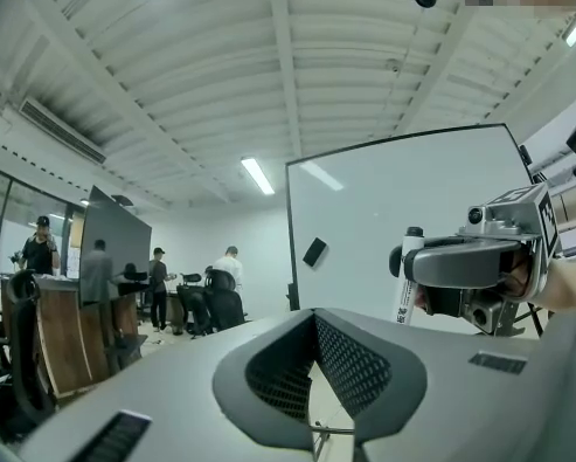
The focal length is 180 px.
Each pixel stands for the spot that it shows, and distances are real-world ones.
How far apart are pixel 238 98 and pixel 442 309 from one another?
2250 millimetres

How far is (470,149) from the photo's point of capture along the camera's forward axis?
475 millimetres

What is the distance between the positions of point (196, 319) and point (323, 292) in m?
2.331

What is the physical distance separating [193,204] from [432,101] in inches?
200.75

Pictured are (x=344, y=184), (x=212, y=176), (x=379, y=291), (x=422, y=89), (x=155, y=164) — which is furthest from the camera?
(x=212, y=176)

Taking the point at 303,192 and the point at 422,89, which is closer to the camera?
the point at 303,192

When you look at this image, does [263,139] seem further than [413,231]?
Yes

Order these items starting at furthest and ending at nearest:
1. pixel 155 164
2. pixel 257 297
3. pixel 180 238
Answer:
pixel 180 238, pixel 257 297, pixel 155 164

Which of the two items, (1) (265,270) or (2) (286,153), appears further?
(1) (265,270)

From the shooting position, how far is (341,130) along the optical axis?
2.186m

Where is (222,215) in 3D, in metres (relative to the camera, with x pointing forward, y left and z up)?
(4.066, 1.530, 0.342)

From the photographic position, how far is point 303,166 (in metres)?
0.806

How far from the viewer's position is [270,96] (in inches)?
64.15

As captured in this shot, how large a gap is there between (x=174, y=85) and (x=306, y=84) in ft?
4.504

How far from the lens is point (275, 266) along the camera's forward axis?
12.129ft

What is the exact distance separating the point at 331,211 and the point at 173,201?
4.876 meters

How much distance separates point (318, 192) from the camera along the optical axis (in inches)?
29.66

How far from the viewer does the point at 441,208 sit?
20.67 inches

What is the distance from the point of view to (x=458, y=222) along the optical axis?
48.8 cm

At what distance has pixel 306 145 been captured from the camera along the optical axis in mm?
2528

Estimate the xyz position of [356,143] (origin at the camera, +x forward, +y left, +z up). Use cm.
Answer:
(246.1, -107.1, 140.1)

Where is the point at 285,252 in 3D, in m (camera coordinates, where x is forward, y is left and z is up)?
(3.721, 0.054, -0.443)

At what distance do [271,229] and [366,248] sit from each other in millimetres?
3288
